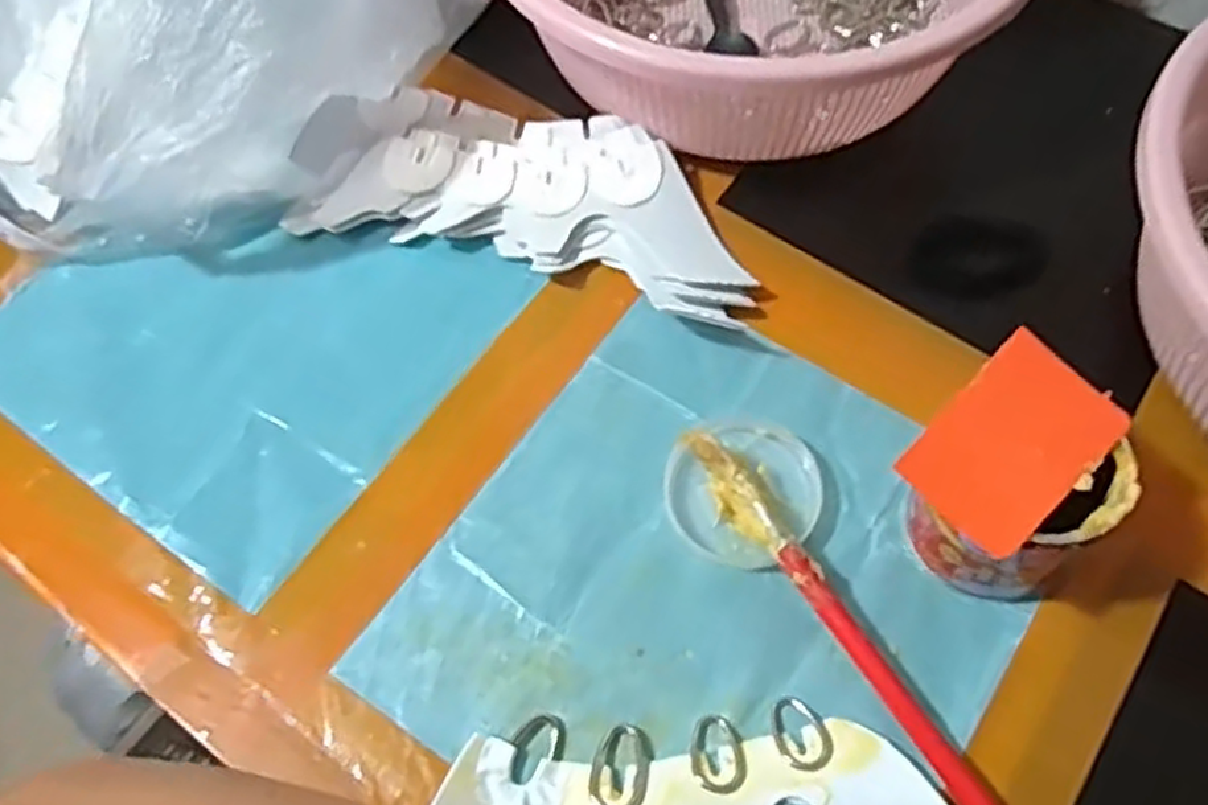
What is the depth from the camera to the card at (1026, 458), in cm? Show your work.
Opposite edges: (1076, 372), (942, 521)
Physical span parallel to the image plane ≈ 7.3 cm
Span in the image = sqrt((1076 - 942)^2 + (521 - 372)^2) = 200 px
Focal length ≈ 940 px
Distance = focal length * physical span / span in the image = 940 * 7.3 / 200 = 34.3 cm
